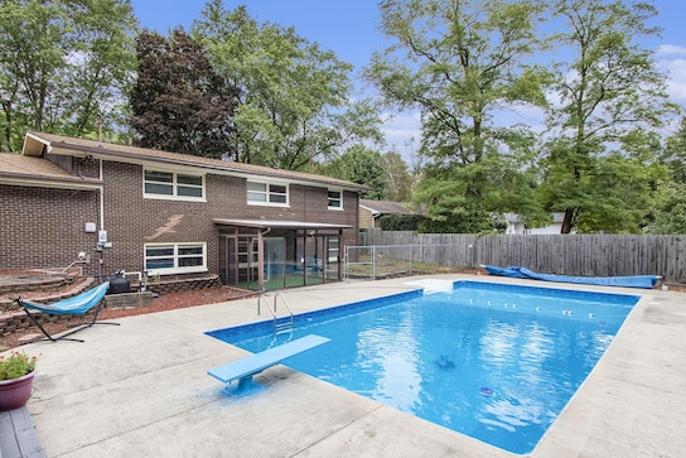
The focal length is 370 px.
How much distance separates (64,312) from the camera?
231 inches

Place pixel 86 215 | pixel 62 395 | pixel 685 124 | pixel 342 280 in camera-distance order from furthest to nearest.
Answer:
1. pixel 685 124
2. pixel 342 280
3. pixel 86 215
4. pixel 62 395

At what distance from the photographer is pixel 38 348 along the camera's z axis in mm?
5642

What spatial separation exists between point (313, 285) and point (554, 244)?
35.5 feet

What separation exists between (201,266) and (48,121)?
1531cm

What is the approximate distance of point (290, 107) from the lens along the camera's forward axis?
22820 mm

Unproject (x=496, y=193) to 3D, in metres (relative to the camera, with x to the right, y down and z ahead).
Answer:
(8.02, -1.81, 19.77)

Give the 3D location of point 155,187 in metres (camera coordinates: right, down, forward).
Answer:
(-6.05, -1.32, 11.79)

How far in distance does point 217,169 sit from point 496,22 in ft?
53.4

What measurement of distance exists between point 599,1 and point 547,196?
31.2ft

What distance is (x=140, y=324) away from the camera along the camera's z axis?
722cm

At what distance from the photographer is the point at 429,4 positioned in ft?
67.3

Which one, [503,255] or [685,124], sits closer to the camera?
[503,255]

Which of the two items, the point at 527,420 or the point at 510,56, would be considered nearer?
the point at 527,420

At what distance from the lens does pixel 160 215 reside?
461 inches

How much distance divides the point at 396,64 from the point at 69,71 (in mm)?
17723

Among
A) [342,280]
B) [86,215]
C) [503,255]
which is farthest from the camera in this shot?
[503,255]

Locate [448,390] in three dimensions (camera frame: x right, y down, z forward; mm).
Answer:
(1569, 2425, 5486)

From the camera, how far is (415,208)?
72.8 feet

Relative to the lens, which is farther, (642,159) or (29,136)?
(642,159)

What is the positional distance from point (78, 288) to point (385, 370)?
7086mm

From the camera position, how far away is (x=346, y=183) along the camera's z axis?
18.2 metres

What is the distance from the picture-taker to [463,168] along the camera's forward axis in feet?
66.6
